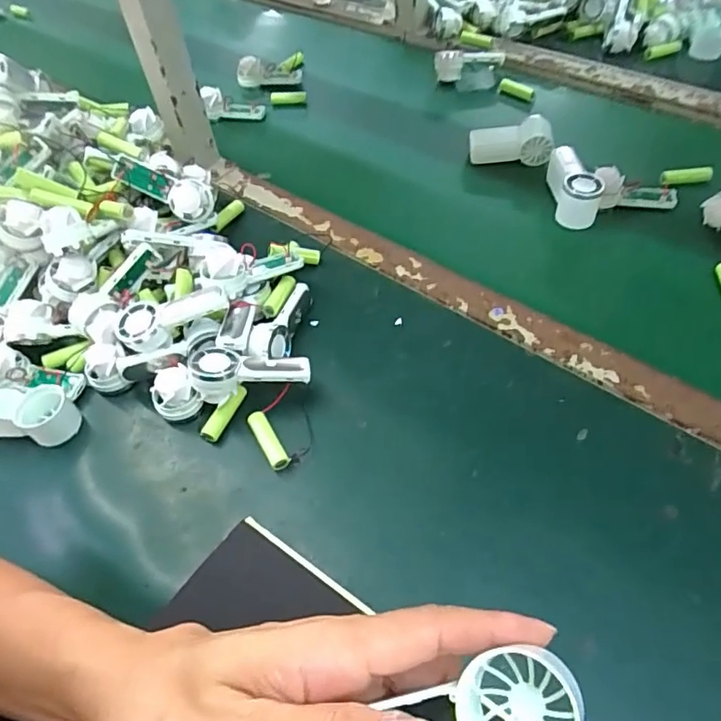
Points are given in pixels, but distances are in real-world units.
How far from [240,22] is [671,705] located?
4.220ft

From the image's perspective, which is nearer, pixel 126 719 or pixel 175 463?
pixel 126 719

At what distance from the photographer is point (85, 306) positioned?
0.48 meters

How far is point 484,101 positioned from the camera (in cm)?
74.7

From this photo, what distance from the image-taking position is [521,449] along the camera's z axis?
0.42 m

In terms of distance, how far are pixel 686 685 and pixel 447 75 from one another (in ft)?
2.44

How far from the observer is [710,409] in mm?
425

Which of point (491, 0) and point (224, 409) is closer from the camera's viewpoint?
point (224, 409)

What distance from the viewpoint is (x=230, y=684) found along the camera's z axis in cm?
18.9

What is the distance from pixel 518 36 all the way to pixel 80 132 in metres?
0.60

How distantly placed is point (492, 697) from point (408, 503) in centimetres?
19.5

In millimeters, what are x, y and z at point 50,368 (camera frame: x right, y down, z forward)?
(-280, 7, 494)

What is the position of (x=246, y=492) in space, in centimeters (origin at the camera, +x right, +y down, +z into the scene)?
(-8.6, 10.0, 41.1)

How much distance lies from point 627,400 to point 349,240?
1.015ft

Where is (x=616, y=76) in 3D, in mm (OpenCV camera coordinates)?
(336, -373, 718)

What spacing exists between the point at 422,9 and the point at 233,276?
63.6 centimetres

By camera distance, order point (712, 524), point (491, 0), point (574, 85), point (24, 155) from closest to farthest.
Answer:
point (712, 524), point (24, 155), point (574, 85), point (491, 0)

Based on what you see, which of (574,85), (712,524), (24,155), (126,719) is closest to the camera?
(126,719)

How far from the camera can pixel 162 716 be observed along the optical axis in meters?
0.19

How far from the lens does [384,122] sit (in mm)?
785

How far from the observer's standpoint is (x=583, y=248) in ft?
1.89

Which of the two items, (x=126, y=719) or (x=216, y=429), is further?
(x=216, y=429)

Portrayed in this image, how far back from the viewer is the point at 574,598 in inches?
13.90
